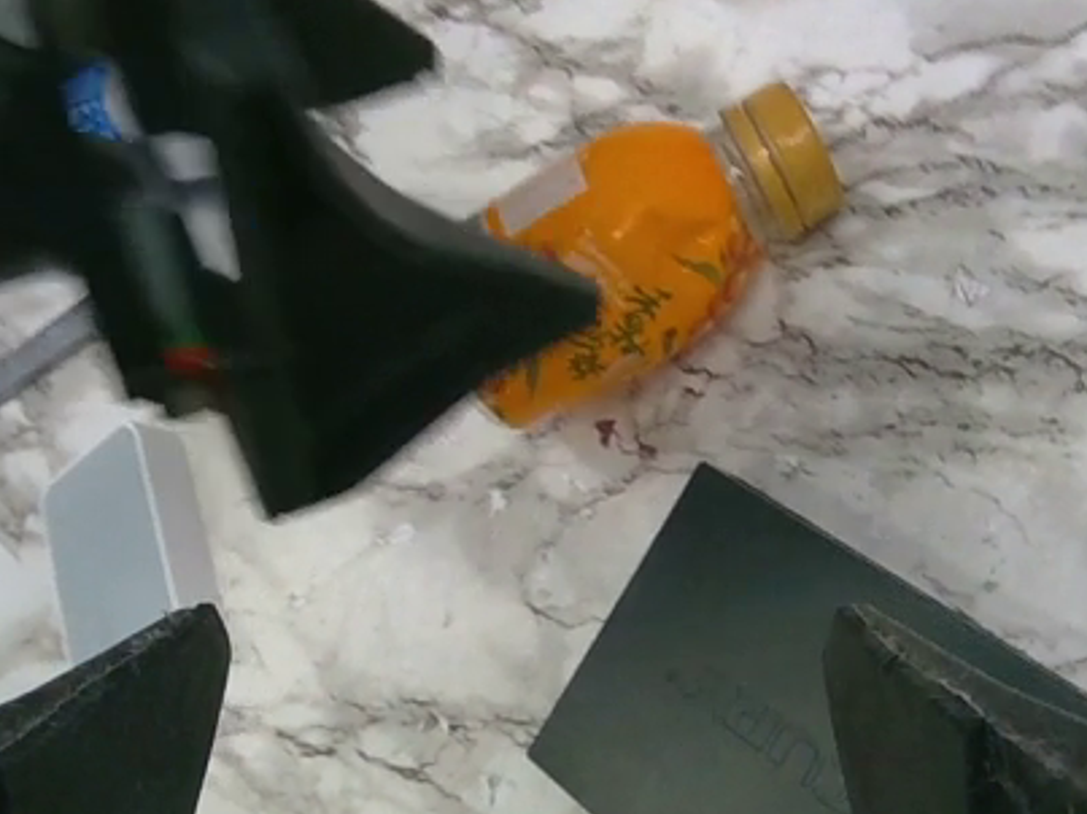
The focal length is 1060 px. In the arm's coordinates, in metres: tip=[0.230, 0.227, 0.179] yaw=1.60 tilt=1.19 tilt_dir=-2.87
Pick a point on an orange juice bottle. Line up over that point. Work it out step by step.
Orange juice bottle: pixel (664, 211)
Spot straight below the gripper: (862, 692)
Offset right in the picture ≈ -0.025 m
Offset up in the picture ≈ 0.124 m
Picture right, in the arm's axes = (cos(yaw), sin(yaw)) = (cos(1.60), sin(1.60)) = (-0.029, 1.000)
Picture up, in the arm's axes = (-sin(yaw), cos(yaw)) = (-1.000, -0.029)
Move = offset right × picture right + offset up × picture up = -0.025 × (-0.029, 1.000) + 0.124 × (-1.000, -0.029) = (-0.123, -0.029) m
New position = tip + move = (0.230, 0.227) + (-0.123, -0.029) = (0.107, 0.198) m
Length of the move = √((-0.123)² + (-0.029)²) = 0.126 m
Already lined up (within 0.02 m)? 0.126 ≥ 0.02, so no
